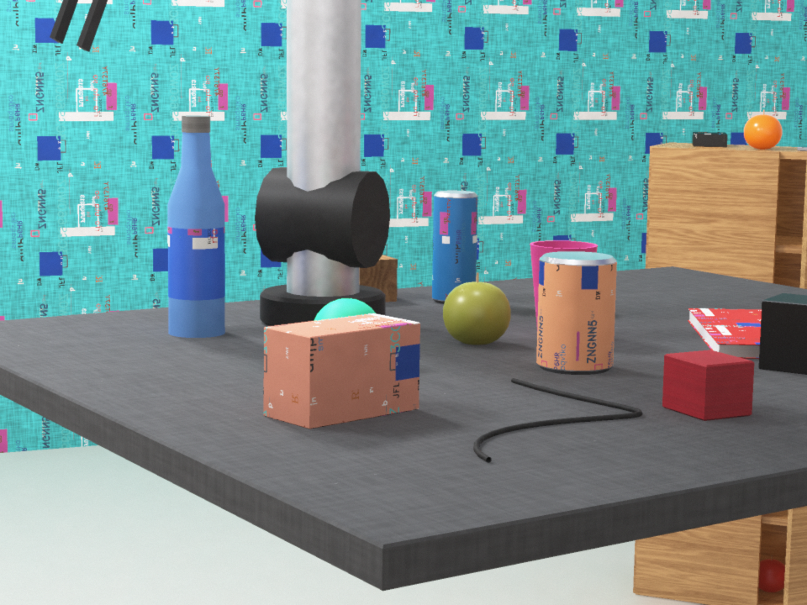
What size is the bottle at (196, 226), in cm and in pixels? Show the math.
Physical size ≈ 23.2 cm
Opposite edges: (196, 115), (196, 337)
Size in the image = 337 - 115 = 222 px
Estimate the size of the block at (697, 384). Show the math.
Physical size ≈ 7.5 cm
Opposite edges: (664, 383), (753, 387)
Size in the image = √((753 - 664)² + (387 - 383)²) = 89 px
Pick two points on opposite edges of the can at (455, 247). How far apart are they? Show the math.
Physical size ≈ 5.1 cm
Opposite edges: (433, 247), (476, 247)
Size in the image = 476 - 433 = 43 px
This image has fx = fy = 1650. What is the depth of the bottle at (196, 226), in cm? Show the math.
Depth = focal length × physical size / size in the image = 1650 × 23.2 / 222 = 172.4 cm
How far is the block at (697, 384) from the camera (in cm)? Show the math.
Depth = focal length × physical size / size in the image = 1650 × 7.5 / 89 = 139.0 cm
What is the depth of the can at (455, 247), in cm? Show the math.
Depth = focal length × physical size / size in the image = 1650 × 5.1 / 43 = 195.7 cm
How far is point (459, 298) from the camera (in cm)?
168.8
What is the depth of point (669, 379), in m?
1.413
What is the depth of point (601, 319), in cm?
155.8
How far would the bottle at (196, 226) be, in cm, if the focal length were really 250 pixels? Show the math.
Depth = focal length × physical size / size in the image = 250 × 23.2 / 222 = 26.1 cm
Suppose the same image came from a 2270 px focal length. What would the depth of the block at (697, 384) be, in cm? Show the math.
Depth = focal length × physical size / size in the image = 2270 × 7.5 / 89 = 191.3 cm
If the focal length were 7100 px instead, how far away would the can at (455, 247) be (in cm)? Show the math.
Depth = focal length × physical size / size in the image = 7100 × 5.1 / 43 = 842.1 cm
